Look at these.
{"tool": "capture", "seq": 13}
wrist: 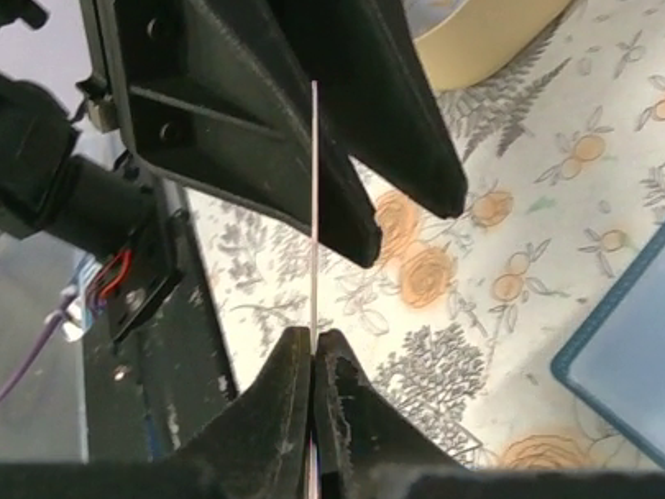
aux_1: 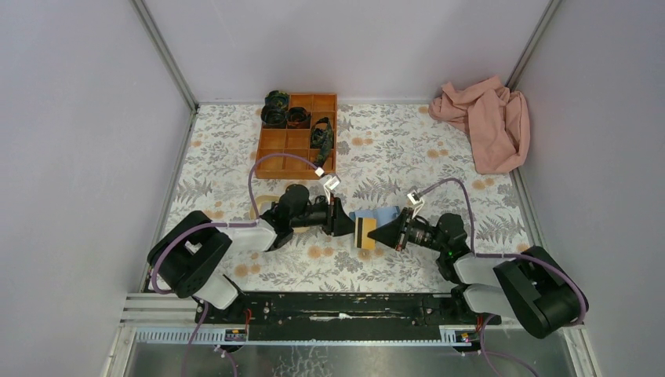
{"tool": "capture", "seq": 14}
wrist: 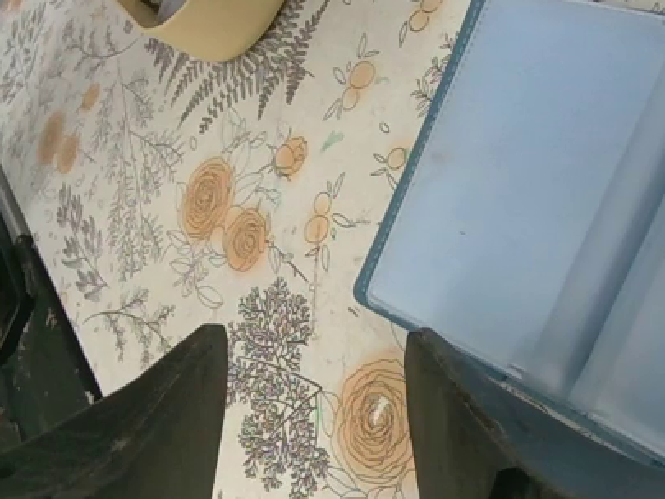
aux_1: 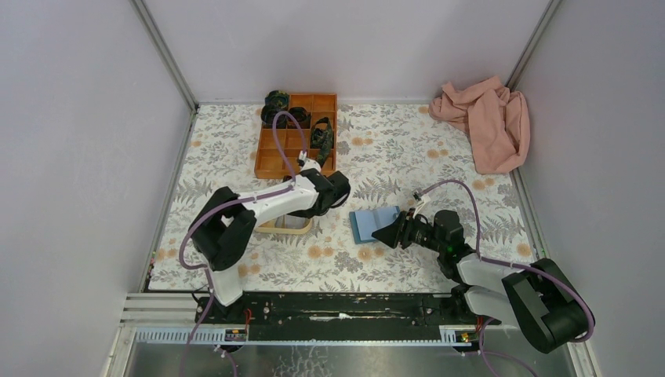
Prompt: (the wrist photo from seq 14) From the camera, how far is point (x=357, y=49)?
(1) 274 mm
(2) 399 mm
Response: 1

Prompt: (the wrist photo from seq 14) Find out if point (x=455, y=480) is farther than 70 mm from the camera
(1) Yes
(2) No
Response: 1

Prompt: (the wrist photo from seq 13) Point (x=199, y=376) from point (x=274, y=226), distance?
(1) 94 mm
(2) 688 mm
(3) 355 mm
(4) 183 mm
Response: 1

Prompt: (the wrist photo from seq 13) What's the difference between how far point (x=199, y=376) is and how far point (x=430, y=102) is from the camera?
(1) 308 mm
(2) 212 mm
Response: 2

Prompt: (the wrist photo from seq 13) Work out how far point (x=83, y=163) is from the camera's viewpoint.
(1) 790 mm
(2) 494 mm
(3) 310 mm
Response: 2

